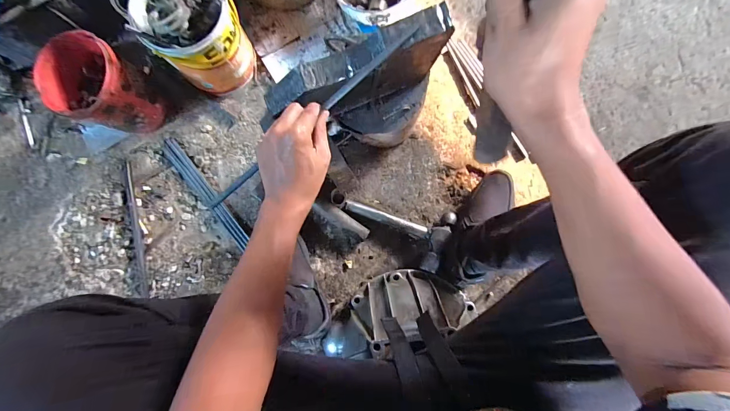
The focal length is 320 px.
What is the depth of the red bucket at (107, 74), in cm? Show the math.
Opposite edges: (34, 63), (165, 107)
True span parallel to the image plane ≈ 29.5 cm
Apparent span = sqrt((165 - 34)^2 + (107 - 63)^2) = 138 px
Distance from the camera = focal length * true span / apparent span = 320 * 29.5 / 138 = 68.4 cm
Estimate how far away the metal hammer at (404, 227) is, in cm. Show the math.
Opposite edges: (331, 197), (455, 222)
True span parallel to the image plane ≈ 28.4 cm
Apparent span = sqrt((455 - 331)^2 + (222 - 197)^2) = 126 px
Distance from the camera = focal length * true span / apparent span = 320 * 28.4 / 126 = 72.1 cm
